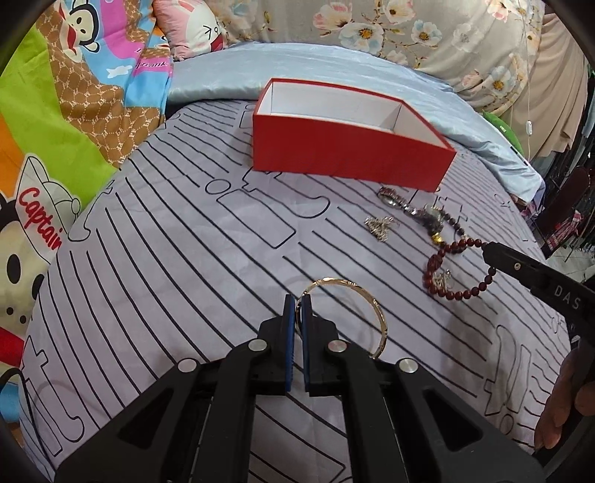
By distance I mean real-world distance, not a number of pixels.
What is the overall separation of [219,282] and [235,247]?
32mm

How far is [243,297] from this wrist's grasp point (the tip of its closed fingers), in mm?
44

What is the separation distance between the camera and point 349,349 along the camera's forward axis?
75mm

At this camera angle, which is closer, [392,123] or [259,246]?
[259,246]

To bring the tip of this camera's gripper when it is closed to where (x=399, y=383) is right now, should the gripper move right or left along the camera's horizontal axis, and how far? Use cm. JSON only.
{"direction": "right", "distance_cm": 3.3}

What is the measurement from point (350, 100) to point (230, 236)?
30.7 centimetres

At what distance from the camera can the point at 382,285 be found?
17.1 centimetres

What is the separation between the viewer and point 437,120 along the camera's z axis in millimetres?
390

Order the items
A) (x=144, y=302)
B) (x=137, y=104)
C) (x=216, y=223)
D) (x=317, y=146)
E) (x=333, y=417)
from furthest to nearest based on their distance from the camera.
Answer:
(x=137, y=104) > (x=317, y=146) > (x=216, y=223) > (x=144, y=302) > (x=333, y=417)

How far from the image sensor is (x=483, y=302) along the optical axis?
0.545 ft

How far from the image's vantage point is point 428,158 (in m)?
0.21

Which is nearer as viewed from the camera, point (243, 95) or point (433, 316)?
point (433, 316)

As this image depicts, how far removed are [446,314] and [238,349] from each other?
0.17m

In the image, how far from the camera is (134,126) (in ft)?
0.98

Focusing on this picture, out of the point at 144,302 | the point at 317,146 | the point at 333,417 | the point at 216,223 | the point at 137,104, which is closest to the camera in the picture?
the point at 333,417

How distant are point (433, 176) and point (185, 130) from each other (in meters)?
0.35

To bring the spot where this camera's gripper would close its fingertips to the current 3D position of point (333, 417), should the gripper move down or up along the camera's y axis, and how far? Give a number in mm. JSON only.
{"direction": "down", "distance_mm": 73}

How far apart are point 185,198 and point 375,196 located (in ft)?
0.64

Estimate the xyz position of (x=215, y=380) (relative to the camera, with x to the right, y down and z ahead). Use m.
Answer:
(-0.028, 0.047, 0.064)

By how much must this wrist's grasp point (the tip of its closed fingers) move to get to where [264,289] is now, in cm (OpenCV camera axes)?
(-2.3, -0.1, 2.8)

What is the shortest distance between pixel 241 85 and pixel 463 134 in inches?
19.98

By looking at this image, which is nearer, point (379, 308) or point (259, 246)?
point (379, 308)

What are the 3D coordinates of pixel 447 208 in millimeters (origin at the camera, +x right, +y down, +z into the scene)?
(188, -41, 240)

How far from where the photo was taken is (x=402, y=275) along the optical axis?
0.18 m

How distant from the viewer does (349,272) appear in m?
0.17

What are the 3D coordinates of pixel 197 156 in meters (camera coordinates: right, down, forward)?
(-0.121, -0.102, 0.244)

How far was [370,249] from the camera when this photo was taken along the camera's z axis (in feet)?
0.62
